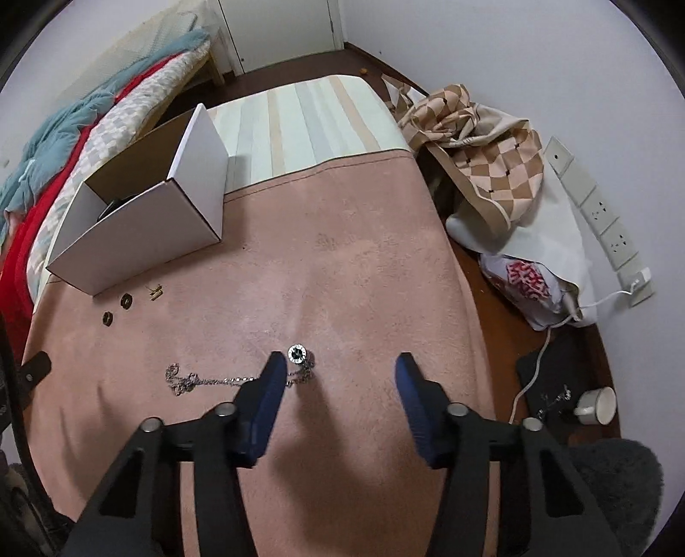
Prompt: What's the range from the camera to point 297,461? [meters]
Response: Depth: 0.120 meters.

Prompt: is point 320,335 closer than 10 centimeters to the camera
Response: No

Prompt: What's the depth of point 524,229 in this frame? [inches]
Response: Point 524,229 sits about 18.4 inches away.

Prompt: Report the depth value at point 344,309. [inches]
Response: About 6.0 inches from the camera.

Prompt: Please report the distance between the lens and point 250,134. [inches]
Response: 9.6 inches from the camera.

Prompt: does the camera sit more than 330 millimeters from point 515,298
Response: Yes

